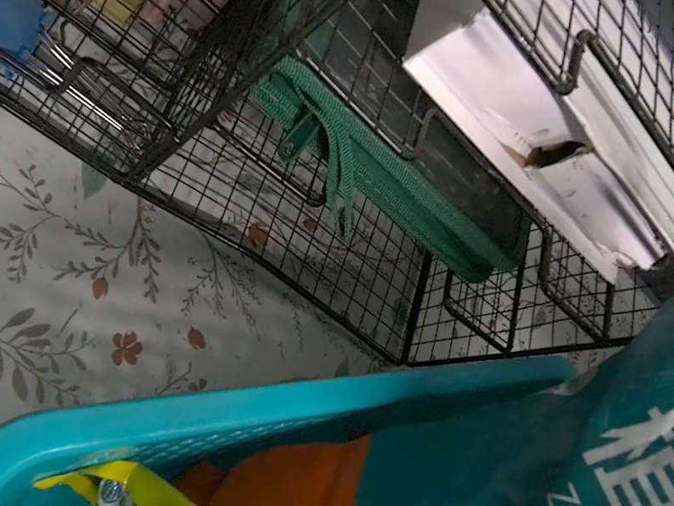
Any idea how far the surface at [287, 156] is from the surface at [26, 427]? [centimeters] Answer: 14.7 cm
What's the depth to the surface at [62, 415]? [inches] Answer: 6.5 in
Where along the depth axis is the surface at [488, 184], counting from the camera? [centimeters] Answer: 31.9 cm
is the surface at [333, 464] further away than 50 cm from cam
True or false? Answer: False
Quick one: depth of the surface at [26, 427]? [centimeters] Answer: 15.8 cm
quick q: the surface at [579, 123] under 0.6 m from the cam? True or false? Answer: True
